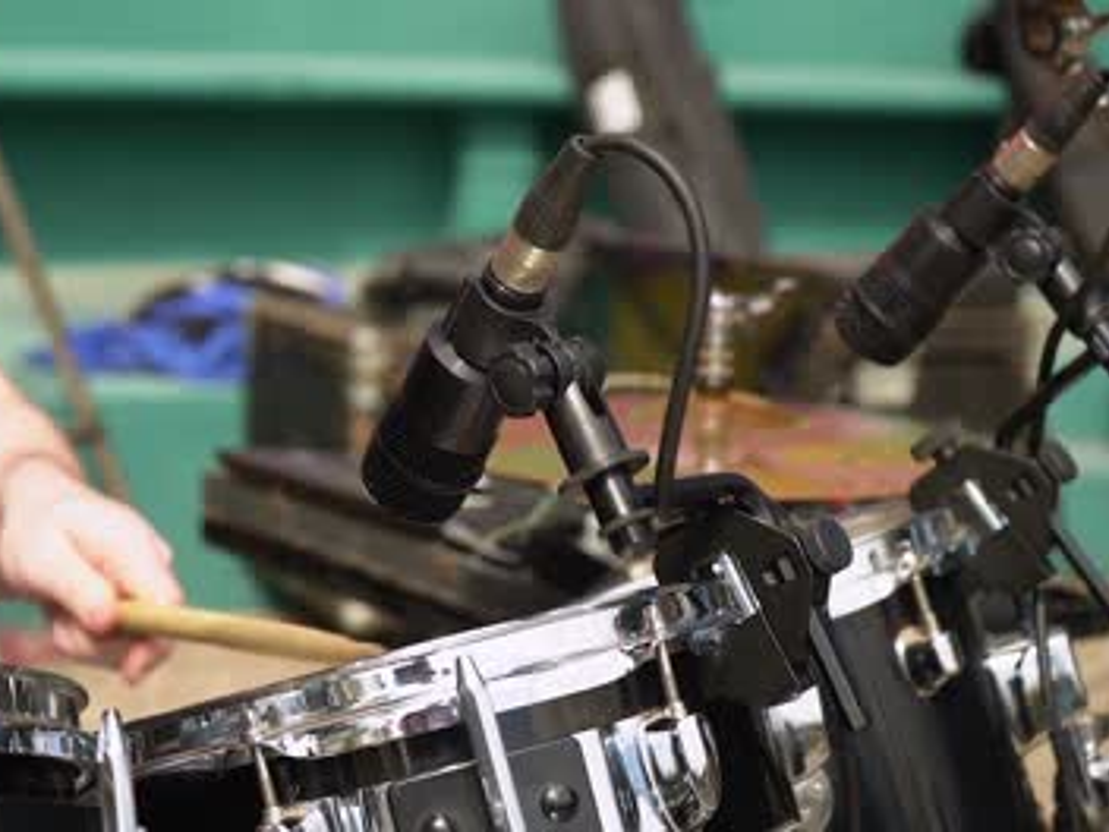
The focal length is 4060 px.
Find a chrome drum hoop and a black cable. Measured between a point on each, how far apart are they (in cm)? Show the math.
Chrome drum hoop: at (430, 679), depth ≈ 187.1 cm
Black cable: at (691, 310), depth ≈ 187.9 cm
Offset across the image ≈ 20.9 cm
Depth offset = 187.9 − 187.1 = 0.8 cm
Straight-line distance = √(offset across the image² + depth offset²) = √(20.9² + 0.8²) = 20.9 cm
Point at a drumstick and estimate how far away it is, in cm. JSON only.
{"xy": [241, 631], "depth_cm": 223.2}
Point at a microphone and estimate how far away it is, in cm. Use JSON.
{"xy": [464, 357], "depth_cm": 188.2}
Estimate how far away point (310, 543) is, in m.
3.053
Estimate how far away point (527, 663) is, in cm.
187.9
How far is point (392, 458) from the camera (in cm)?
192.6
